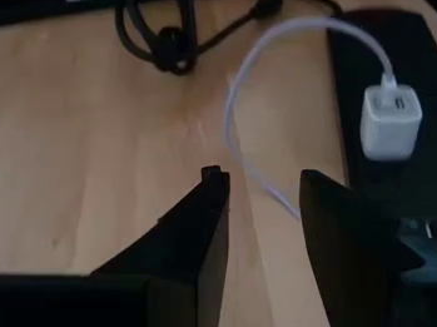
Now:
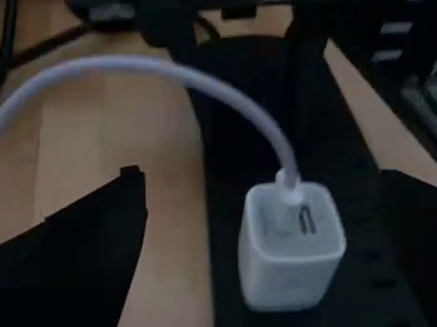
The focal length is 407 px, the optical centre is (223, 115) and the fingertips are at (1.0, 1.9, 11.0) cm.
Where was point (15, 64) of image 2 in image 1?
[203, 49]
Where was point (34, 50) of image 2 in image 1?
[216, 37]
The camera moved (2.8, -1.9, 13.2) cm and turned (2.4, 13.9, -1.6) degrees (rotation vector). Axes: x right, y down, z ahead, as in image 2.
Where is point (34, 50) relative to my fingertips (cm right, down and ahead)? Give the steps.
Same point in image 1: (216, 37)
Lens distortion: small
With the camera's turn undone = (216, 37) rotated by (-2.4, -13.9, 1.6) degrees = (117, 51)
Parallax in x = 117 - 34 = 83 px
Pixels from centre = 117 - 223 = -106 px
Depth = (focal length × move right - pixels from centre × move ahead) / parallax = (407 × 2.8 - (-106) × 13.2) / 83 = (1139.6 - (-1399.2)) / 83 = 2538.8 / 83 = 30.6 cm
Right of the camera = (x - centre x) × depth / focal length = (34 - 223) × 30.6 / 407 = -14.2 cm
Down from the camera = (y - centre y) × depth / focal length = (50 - 115) × 30.6 / 407 = -4.9 cm
Offset = (right, down, depth) - fingertips = (-14.2, -4.9, 30.6) - (1.0, 1.9, 11.0) = (-15.2, -6.8, 19.6) cm
Between the fingers? no
